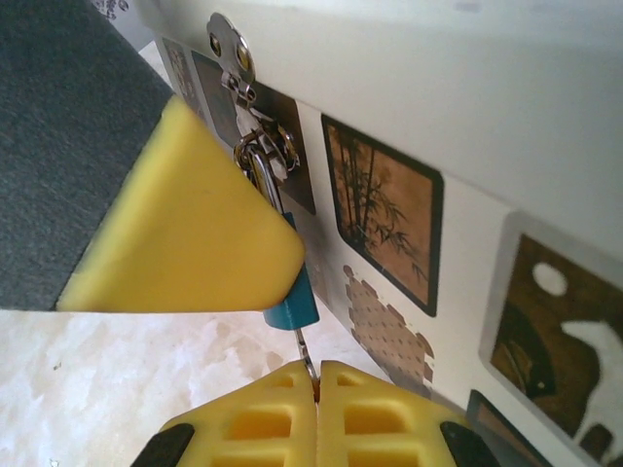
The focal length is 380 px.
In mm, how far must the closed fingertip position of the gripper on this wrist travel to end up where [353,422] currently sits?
23

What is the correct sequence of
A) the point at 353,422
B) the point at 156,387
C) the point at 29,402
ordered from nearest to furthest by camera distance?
the point at 353,422 < the point at 156,387 < the point at 29,402

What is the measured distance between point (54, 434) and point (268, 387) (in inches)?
7.27

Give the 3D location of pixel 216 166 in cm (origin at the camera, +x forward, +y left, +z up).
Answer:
(6.1, 1.5, 1.1)

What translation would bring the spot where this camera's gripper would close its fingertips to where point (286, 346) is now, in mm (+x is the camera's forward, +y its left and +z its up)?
(83, 12, -15)

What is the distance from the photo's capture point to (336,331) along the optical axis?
0.561 ft

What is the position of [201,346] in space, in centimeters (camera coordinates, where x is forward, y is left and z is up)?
(19.4, 5.6, -5.5)

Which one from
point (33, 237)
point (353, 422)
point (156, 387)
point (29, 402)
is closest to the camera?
point (33, 237)

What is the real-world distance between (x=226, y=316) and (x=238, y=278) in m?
0.138

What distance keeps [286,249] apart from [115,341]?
188 millimetres

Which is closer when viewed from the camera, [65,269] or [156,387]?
[65,269]

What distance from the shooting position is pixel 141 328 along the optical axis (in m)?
0.216

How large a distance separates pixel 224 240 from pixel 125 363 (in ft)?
0.586

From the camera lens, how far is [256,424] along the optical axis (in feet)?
0.238

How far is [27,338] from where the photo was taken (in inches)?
9.80

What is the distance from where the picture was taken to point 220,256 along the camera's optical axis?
6.5cm

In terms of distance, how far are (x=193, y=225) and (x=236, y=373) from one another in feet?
0.443

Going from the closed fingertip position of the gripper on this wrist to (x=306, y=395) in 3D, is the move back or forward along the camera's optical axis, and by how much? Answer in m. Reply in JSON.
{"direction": "back", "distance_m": 0.020}

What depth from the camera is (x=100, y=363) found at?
21.2 cm

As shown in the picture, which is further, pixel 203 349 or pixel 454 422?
pixel 203 349

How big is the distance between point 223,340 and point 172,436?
0.440 ft

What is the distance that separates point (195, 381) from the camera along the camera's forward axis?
183mm

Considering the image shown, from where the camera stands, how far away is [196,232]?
61mm

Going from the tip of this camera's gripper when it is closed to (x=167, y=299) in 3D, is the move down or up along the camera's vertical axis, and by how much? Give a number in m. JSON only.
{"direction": "up", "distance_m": 0.026}

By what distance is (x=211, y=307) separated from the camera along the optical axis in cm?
6.7

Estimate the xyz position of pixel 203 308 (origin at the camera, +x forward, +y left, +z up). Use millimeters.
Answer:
(66, 19, -12)

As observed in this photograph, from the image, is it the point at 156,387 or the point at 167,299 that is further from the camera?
the point at 156,387
